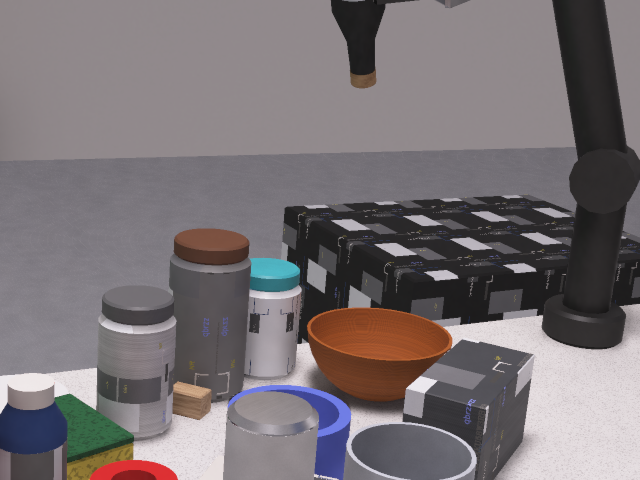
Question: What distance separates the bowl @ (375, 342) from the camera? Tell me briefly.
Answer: Around 1029 millimeters.

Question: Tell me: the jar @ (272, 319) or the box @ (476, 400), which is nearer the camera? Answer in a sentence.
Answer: The box is closer.

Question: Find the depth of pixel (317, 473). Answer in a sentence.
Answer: It's roughly 782 millimeters from the lens.

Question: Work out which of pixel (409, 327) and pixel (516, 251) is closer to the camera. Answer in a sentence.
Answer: Pixel (409, 327) is closer to the camera.

